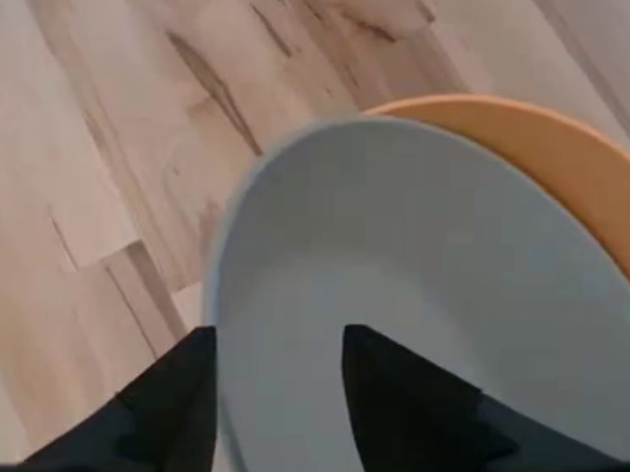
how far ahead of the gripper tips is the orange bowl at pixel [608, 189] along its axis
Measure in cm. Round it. 9 centimeters
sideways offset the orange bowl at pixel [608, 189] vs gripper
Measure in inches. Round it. 5 inches to the right
